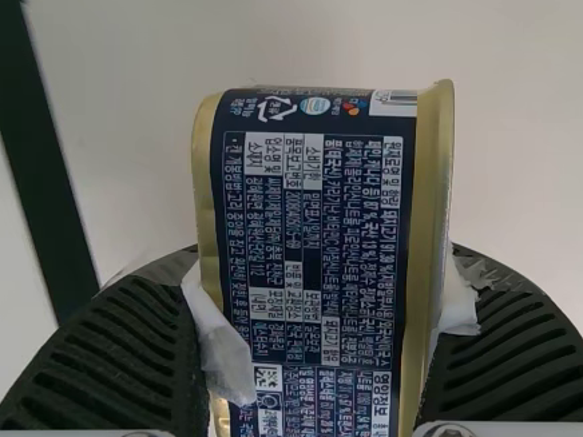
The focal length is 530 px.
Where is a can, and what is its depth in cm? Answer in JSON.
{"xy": [324, 182], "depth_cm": 9.7}
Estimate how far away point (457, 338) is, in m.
0.09
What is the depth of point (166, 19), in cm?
18.4
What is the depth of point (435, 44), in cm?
20.6
